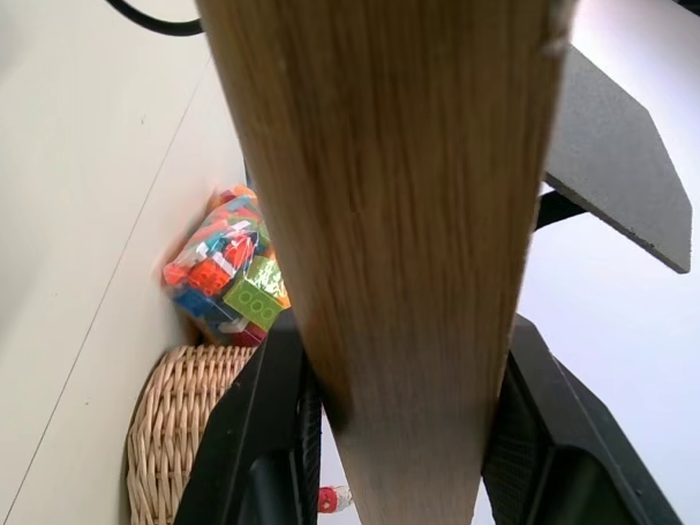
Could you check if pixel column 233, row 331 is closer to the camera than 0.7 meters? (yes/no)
Yes.
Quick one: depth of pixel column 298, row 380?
The depth is 0.066 meters.
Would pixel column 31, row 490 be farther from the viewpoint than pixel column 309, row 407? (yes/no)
Yes.
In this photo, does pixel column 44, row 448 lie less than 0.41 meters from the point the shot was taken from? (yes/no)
Yes.
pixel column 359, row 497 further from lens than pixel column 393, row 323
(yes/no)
Yes.
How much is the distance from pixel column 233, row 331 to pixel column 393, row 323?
~0.399 meters
